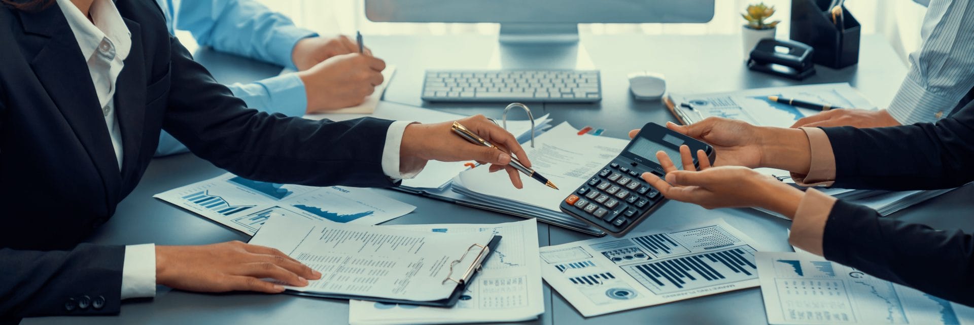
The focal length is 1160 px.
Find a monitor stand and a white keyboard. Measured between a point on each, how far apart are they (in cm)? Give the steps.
Monitor stand: at (540, 47), depth: about 199.4 cm
White keyboard: at (513, 85), depth: about 177.7 cm
Gap across the image: about 9.4 cm
Depth gap = 199.4 - 177.7 = 21.7 cm
Straight-line distance = sqrt(gap across the image^2 + depth gap^2) = sqrt(9.4^2 + 21.7^2) = 23.6 cm
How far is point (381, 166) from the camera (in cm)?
140.7
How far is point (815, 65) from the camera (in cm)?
188.5
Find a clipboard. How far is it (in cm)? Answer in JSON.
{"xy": [442, 301], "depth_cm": 118.2}
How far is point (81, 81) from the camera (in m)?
1.294
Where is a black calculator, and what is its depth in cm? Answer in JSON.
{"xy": [626, 183], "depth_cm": 134.8}
